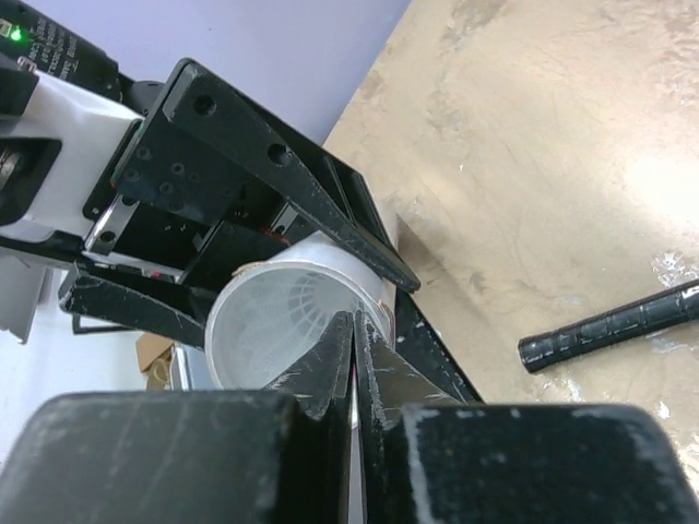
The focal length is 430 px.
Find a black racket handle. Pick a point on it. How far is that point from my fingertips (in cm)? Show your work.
Where the fingertips would meet: pixel (354, 320), depth ≈ 14.9 cm
Black racket handle: pixel (671, 308), depth ≈ 28.2 cm
Forward = object depth - fingertip depth = 28.2 - 14.9 = 13.3 cm
Right of the fingertips ≈ 20.9 cm
Down from the fingertips ≈ 0.8 cm
Total distance = sqrt(forward^2 + right^2 + down^2) = sqrt(13.3^2 + 20.9^2 + 0.8^2) = 24.8 cm
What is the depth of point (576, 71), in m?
0.397
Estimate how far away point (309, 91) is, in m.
0.689
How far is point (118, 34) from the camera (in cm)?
54.7
